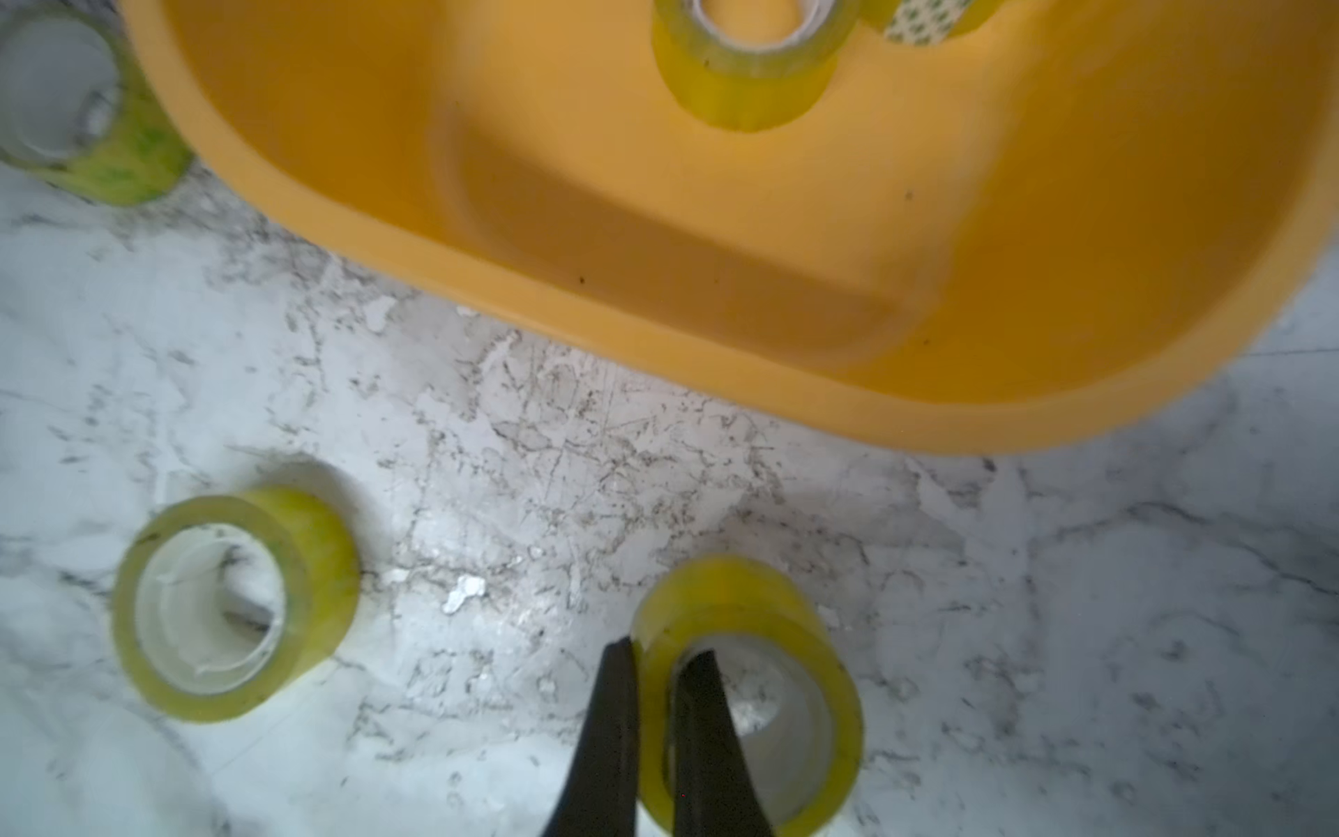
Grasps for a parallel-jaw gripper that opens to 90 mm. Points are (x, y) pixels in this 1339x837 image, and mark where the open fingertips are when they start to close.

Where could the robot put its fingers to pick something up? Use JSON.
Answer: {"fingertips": [[218, 448], [308, 725]]}

